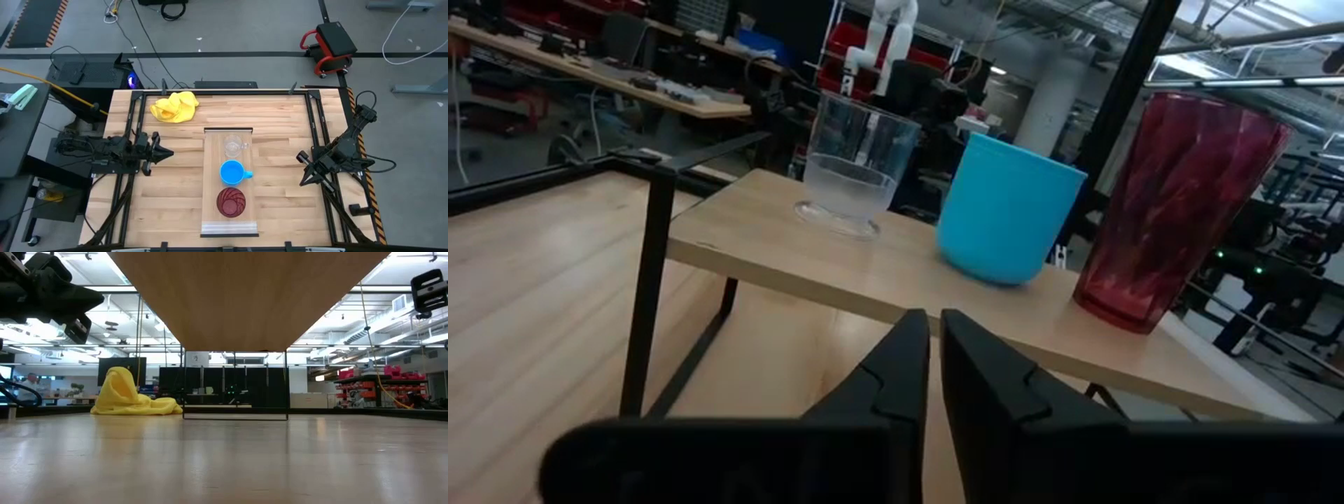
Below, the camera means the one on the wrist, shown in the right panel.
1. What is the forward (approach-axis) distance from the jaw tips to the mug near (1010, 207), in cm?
20.6 cm
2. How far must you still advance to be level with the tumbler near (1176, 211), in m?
0.212 m
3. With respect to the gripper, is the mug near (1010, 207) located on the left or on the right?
right
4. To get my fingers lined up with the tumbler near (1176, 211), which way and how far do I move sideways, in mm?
right: 183 mm
